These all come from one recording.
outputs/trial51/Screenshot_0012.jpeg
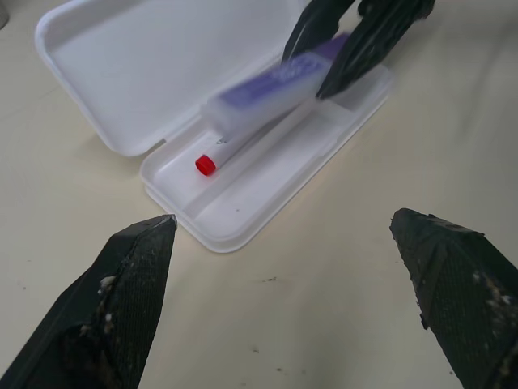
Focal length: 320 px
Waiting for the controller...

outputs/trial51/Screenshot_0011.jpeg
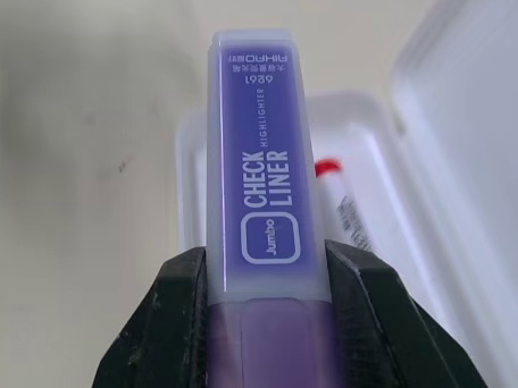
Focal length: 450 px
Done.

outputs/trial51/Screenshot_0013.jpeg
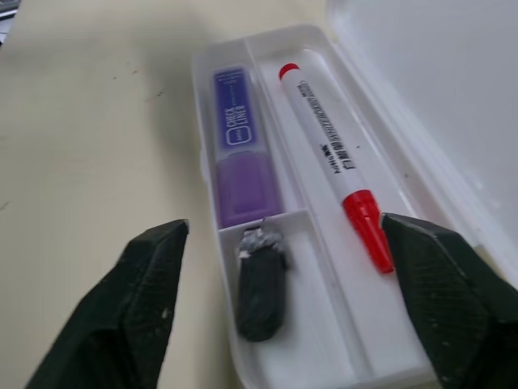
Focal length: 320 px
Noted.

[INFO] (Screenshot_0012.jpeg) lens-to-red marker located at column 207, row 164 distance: 21.2 centimetres
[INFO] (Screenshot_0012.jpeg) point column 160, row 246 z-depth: 8.7 centimetres
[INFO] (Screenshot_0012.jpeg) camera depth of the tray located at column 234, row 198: 20.8 centimetres
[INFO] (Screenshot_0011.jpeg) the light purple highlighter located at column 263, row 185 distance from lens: 9.7 centimetres
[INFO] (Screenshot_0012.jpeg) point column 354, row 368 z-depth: 14.6 centimetres
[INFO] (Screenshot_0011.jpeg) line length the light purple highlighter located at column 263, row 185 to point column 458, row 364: 5.0 centimetres
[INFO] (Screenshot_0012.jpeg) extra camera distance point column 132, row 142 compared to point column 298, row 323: 4.3 centimetres
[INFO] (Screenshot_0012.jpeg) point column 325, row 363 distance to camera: 15.2 centimetres
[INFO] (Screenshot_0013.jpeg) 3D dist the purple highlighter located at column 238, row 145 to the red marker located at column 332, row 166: 4.6 centimetres
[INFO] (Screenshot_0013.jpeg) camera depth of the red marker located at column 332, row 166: 15.1 centimetres
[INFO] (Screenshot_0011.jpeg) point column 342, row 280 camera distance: 8.7 centimetres
